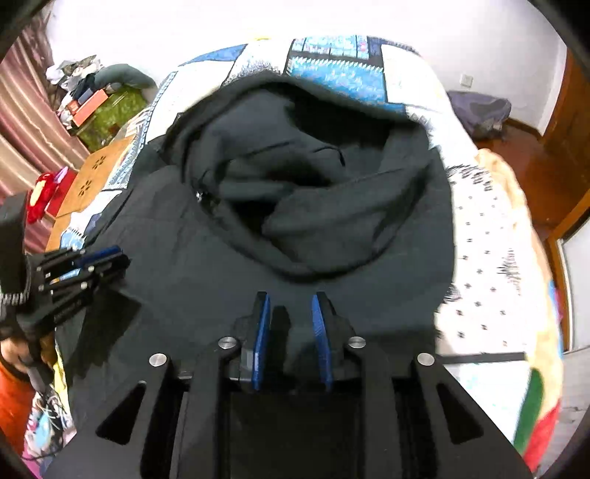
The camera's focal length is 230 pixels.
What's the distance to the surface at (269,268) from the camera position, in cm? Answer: Its depth is about 16.4 cm.
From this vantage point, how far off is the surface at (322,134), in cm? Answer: Somewhere near 20.1 cm.
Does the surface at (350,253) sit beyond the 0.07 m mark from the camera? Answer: Yes
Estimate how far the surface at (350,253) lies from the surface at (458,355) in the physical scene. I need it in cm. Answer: ~10.7 cm
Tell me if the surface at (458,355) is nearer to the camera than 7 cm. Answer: No
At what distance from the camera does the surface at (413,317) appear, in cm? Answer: Looks like 12.9 cm.
